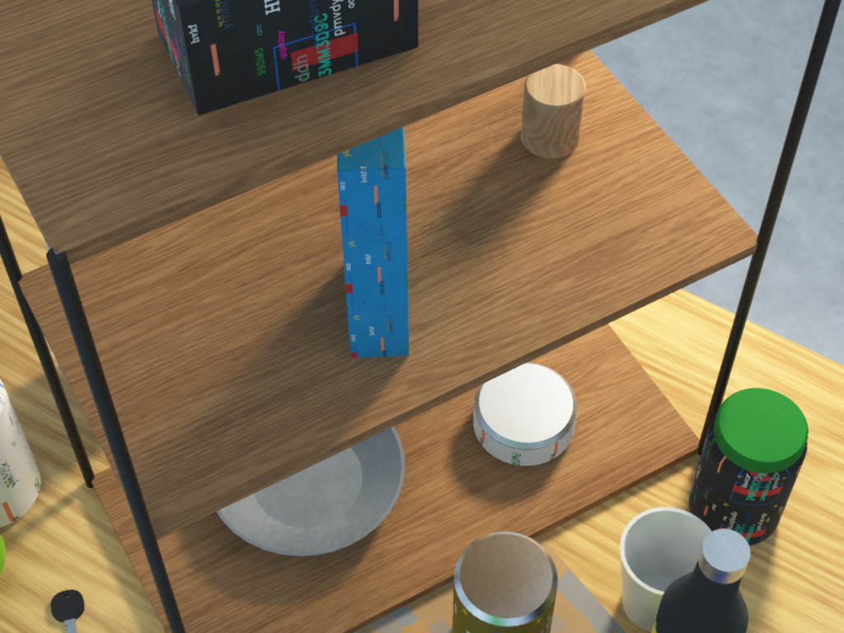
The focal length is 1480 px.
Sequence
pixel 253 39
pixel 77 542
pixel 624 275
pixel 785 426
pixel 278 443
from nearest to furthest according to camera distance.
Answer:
pixel 253 39, pixel 278 443, pixel 624 275, pixel 785 426, pixel 77 542

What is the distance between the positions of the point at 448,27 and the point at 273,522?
1.802 feet

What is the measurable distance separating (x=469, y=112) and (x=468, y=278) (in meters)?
0.153

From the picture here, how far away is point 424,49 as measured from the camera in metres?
0.744

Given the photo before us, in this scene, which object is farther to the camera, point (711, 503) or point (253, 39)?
point (711, 503)

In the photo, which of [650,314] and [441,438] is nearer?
[441,438]

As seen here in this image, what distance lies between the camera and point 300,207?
1035mm

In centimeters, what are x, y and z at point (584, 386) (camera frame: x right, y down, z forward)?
(13.9, 6.0, 126.8)

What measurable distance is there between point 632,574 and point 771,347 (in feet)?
1.037

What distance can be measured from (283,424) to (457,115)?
0.289 meters

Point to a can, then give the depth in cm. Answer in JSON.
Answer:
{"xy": [504, 586], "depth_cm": 104.9}

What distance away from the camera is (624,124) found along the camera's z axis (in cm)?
108.1

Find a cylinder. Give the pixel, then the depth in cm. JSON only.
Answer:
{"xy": [552, 111], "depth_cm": 102.2}

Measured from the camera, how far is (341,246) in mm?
1014

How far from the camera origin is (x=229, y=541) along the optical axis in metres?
1.182

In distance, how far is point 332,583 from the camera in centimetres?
116.0

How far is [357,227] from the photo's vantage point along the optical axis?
2.799ft

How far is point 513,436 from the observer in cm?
119.8

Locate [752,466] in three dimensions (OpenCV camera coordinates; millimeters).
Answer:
(243, 110, 1090)
